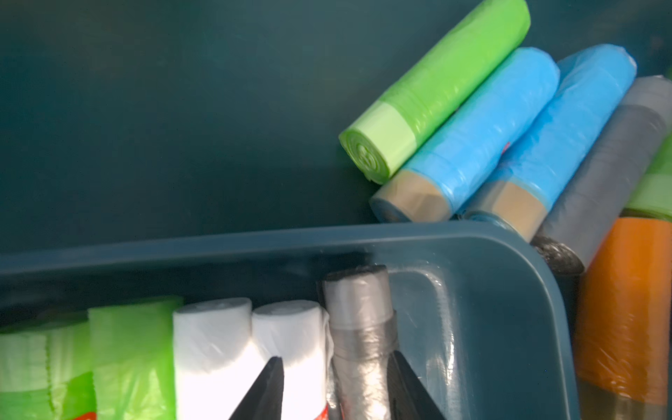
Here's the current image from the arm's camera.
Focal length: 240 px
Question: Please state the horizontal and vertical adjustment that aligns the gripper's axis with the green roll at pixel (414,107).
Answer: right 5.4 centimeters, then up 8.1 centimeters

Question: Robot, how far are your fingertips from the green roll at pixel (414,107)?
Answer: 14.5 centimeters

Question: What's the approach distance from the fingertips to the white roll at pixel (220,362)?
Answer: 2.0 centimeters

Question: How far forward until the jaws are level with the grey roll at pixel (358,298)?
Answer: 3.7 centimeters

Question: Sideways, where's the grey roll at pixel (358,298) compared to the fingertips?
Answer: right 1.5 centimeters

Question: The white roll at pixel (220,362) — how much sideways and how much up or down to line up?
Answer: left 6.1 centimeters, then down 3.4 centimeters

